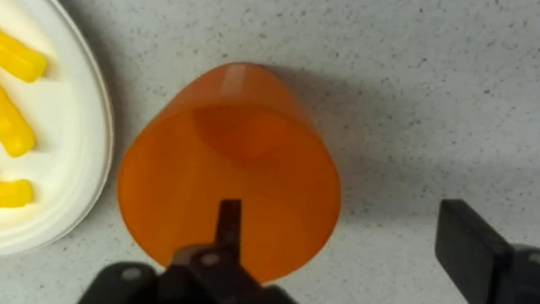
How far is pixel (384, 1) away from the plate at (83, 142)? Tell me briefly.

Roughly 154mm in a straight line.

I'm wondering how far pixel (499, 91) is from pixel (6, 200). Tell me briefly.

I'd say 252mm.

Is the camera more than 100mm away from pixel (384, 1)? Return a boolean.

True

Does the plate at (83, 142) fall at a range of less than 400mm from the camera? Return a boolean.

True

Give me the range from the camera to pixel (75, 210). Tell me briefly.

I'd say 246mm.

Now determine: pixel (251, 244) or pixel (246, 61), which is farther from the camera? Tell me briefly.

Pixel (246, 61) is farther.

